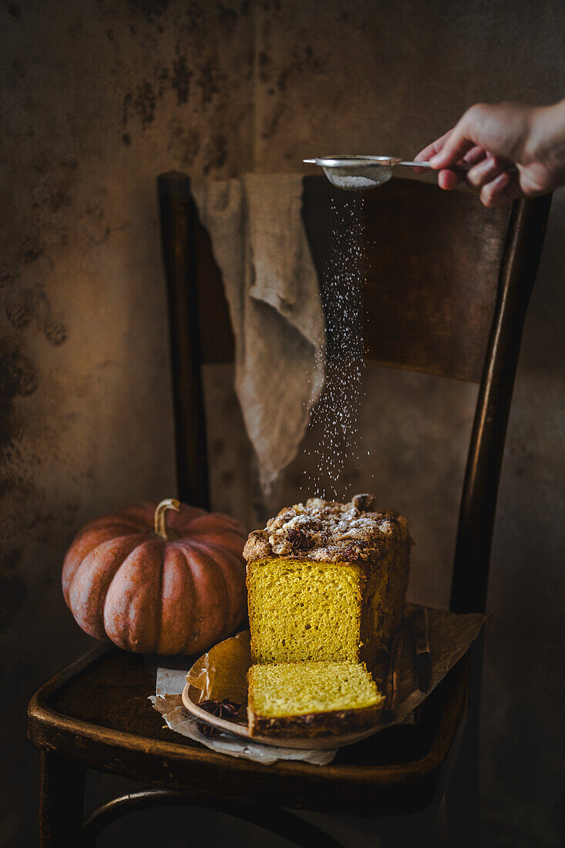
distant one of the parchment paper located at (234, 684), the chair backrest located at (409, 319): the chair backrest
measured depth of the spot at pixel (515, 638): 53.0 inches
the orange pumpkin located at (158, 577)-to-linen cloth located at (269, 308) depth gap: 9.5 inches
depth of the sliced piece of cake located at (327, 581): 37.8 inches
the fine mesh sieve located at (364, 169) depth from viewpoint: 40.1 inches
line length the fine mesh sieve located at (364, 169) to the orange pumpkin located at (158, 577): 17.0 inches
